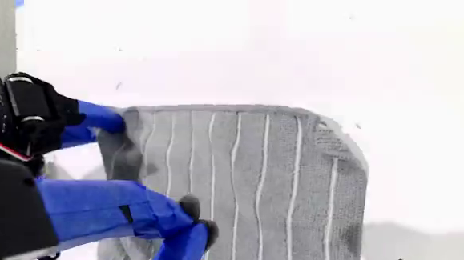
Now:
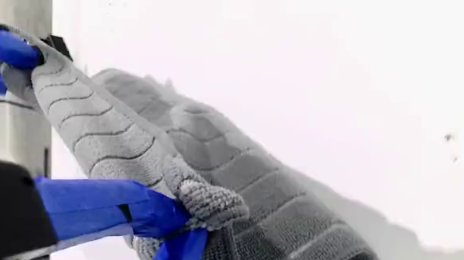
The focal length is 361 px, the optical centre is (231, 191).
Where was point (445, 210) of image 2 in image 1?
out of view
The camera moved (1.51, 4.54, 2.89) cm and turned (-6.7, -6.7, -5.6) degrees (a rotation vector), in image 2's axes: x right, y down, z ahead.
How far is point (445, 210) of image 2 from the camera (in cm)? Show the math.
Same point in image 1: out of view, so can't triangulate
Depth by eye ≈ 15.5 cm
